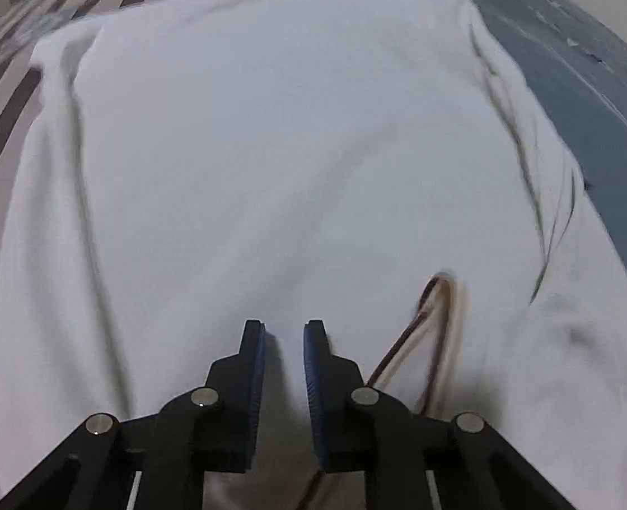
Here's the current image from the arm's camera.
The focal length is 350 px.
Q1. Work out how far the white shirt @ (x=293, y=141) is from the point at (x=65, y=261). Report lengths in centimetres.
A1. 13.5

Q2. Work out how far the point at (x=326, y=313) is from the point at (x=285, y=237). Report lengths in centimetres.
A2. 3.7

Q3. Work out how far the point at (x=167, y=270) is from the point at (x=144, y=130). Report lengths in centimetres.
A3. 9.7

Q4. Work out how far the point at (x=575, y=235) is from the point at (x=139, y=316). Report lengths in centimetres.
A4. 24.4

Q5. If I'm looking through this camera, how far away is the white shirt @ (x=293, y=141)? Report lengths in centimetres.
A5. 17.6

Q6. From the camera, how far is the point at (x=575, y=235)? Report lengths in centimetres.
A6. 16.8

